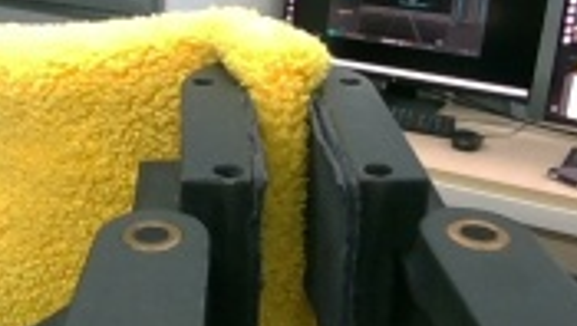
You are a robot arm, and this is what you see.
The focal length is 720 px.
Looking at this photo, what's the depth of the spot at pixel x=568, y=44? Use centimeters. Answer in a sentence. The spot at pixel x=568, y=44 appears at a camera distance of 160.0 cm.
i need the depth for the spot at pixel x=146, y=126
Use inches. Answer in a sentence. From the lens, the spot at pixel x=146, y=126 is about 4.8 in away.
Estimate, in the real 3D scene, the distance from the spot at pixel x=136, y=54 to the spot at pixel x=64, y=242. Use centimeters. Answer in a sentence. From the spot at pixel x=136, y=54 to the spot at pixel x=64, y=242 it is 4.0 cm.
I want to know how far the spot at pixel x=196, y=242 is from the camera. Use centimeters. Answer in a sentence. The z-distance from the camera to the spot at pixel x=196, y=242 is 6.7 cm.
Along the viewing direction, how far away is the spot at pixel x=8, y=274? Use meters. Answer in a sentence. Seen from the camera, the spot at pixel x=8, y=274 lies at a depth of 0.142 m.
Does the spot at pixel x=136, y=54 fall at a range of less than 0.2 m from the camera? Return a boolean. true
